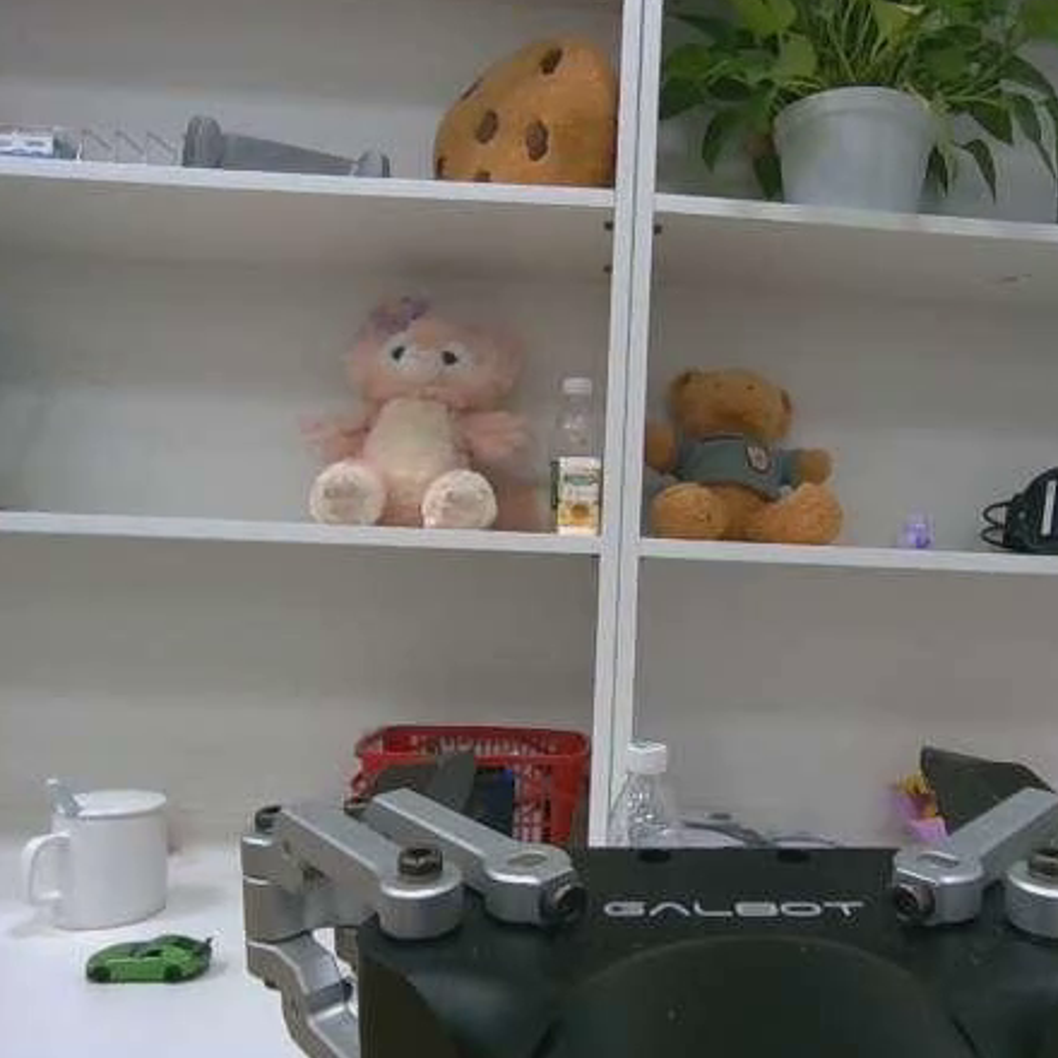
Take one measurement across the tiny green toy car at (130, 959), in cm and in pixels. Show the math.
True size ≈ 8.4 cm
Opposite edges: (87, 961), (209, 956)
Size in the image = √((209 − 87)² + (961 − 956)²) = 122 px
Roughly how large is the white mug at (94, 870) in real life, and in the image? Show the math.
True size ≈ 11.3 cm
Opposite edges: (92, 928), (99, 789)
Size in the image = √((99 − 92)² + (928 − 789)²) = 139 px
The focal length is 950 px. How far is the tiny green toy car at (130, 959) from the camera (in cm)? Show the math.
Distance from the camera = focal length × true size / size in the image = 950 × 8.4 / 122 = 65.4 cm
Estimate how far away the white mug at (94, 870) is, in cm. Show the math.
Distance from the camera = focal length × true size / size in the image = 950 × 11.3 / 139 = 77.2 cm
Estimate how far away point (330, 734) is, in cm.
113.9
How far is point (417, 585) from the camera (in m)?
1.150
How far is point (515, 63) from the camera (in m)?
1.061
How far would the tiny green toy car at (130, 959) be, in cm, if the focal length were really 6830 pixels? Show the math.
Distance from the camera = focal length × true size / size in the image = 6830 × 8.4 / 122 = 470.3 cm
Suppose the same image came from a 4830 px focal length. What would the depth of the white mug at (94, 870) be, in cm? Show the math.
Distance from the camera = focal length × true size / size in the image = 4830 × 11.3 / 139 = 392.7 cm
